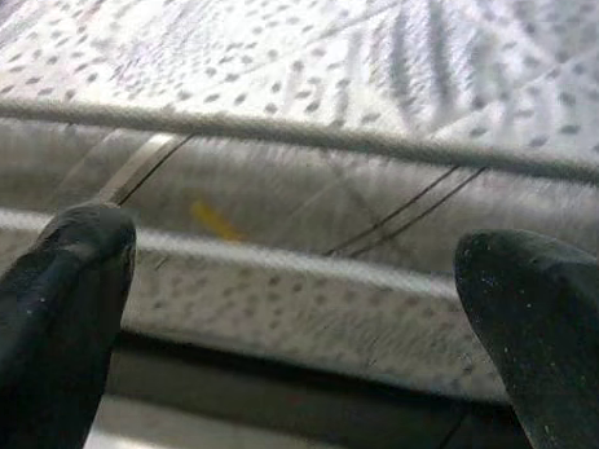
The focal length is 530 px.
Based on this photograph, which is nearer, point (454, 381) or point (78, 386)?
point (78, 386)

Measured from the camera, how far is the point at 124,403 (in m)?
0.586

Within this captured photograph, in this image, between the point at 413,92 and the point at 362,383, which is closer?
the point at 413,92

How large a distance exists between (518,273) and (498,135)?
19.4cm

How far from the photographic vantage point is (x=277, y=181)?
26.8cm

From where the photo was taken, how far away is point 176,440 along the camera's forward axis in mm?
561

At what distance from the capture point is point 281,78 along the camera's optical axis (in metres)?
0.297

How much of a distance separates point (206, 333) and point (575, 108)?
0.285 meters

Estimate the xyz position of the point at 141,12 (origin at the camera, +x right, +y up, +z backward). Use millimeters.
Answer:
(-109, 147, -353)

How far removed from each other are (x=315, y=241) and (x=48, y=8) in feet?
0.876

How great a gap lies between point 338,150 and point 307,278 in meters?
0.078

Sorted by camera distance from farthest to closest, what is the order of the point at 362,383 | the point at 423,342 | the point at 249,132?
the point at 362,383 > the point at 423,342 > the point at 249,132

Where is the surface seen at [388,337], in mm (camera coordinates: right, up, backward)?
(56, -71, -340)

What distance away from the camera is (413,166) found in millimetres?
257

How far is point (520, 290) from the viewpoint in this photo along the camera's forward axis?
82 mm

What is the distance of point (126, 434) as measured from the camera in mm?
568

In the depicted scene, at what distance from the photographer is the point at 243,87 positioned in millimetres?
294

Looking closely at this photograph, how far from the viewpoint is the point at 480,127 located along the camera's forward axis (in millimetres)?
263

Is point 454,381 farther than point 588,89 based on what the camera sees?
Yes

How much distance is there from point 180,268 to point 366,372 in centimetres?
16.7

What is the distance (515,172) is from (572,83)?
70 millimetres

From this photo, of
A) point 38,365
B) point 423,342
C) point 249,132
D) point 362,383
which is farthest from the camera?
point 362,383

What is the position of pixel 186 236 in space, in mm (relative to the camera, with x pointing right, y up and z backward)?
(-64, -7, -297)
